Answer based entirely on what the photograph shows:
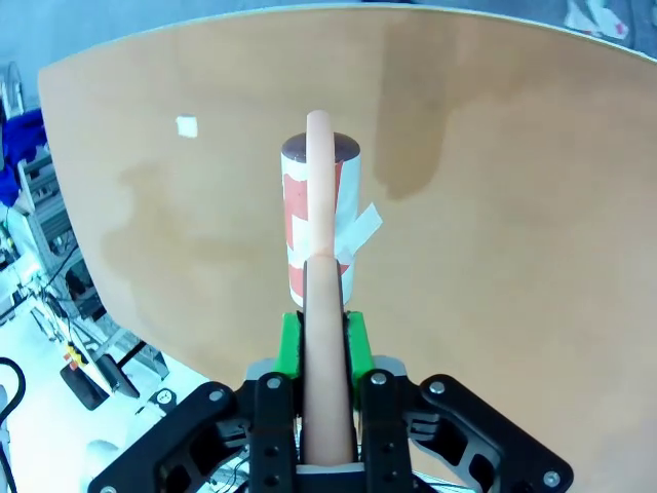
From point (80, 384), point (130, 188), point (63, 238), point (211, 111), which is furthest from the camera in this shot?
point (80, 384)

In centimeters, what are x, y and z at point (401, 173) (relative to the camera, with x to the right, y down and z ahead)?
(5.8, -6.4, 28.9)

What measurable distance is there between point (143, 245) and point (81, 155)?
18.9 cm

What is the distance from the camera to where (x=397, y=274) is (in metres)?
0.342

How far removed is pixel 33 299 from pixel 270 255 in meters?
2.197

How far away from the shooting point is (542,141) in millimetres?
225

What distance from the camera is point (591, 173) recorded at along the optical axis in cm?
21.7

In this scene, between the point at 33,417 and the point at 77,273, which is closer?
the point at 77,273

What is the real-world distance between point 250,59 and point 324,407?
293mm

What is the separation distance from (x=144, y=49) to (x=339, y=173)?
1.091 feet

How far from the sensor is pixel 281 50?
0.912 feet

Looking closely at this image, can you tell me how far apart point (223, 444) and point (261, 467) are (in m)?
0.028

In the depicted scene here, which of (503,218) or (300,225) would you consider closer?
(300,225)

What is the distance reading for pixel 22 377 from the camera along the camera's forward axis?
0.616m

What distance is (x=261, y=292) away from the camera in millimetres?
446

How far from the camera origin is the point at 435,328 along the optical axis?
0.353m

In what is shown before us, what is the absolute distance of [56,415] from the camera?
2.565 metres

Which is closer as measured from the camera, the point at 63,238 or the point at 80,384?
the point at 63,238

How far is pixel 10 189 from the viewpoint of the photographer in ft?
3.605

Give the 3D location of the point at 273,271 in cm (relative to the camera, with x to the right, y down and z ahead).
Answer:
(-6.3, 2.1, 41.7)

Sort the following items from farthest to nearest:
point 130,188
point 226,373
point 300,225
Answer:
point 226,373 > point 130,188 > point 300,225

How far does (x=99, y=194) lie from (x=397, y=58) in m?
0.513

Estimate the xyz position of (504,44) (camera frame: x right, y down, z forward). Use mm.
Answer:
(118, -141, 204)
